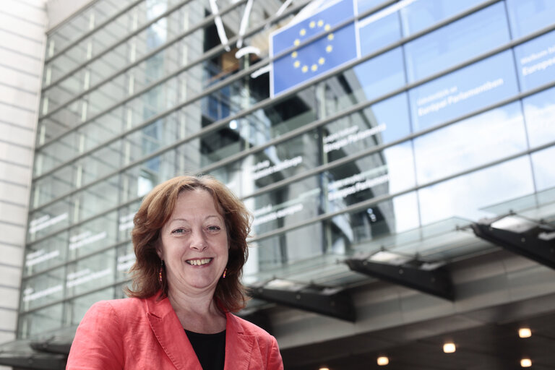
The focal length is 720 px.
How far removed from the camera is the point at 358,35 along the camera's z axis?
14812 millimetres

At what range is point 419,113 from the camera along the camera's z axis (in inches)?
523

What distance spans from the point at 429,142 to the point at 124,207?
8.95 metres

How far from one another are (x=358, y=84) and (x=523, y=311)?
549 centimetres

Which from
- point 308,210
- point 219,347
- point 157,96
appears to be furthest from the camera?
point 157,96

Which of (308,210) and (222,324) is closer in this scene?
(222,324)

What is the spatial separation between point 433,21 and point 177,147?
23.8 ft

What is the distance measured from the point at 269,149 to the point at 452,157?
4.46m

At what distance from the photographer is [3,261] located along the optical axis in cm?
2039

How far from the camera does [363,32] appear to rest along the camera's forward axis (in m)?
14.8

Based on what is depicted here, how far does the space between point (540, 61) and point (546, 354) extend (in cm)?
620

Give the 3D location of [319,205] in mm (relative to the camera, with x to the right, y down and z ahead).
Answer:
(831, 405, 14070)

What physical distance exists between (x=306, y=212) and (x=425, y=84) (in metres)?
3.35

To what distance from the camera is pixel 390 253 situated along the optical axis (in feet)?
37.6

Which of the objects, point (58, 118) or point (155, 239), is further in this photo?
point (58, 118)

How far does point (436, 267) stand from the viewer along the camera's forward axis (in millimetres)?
11805

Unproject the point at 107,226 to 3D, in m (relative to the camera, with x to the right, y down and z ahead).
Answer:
(-4.47, 1.09, 18.80)

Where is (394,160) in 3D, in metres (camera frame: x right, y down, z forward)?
(2.16, -0.45, 13.17)

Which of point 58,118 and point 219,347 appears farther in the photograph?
point 58,118

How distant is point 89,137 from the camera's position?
66.8ft

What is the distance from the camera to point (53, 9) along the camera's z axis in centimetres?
2306

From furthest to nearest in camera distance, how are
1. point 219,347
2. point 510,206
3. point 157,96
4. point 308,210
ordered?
point 157,96, point 308,210, point 510,206, point 219,347

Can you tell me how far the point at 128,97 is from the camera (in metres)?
19.6
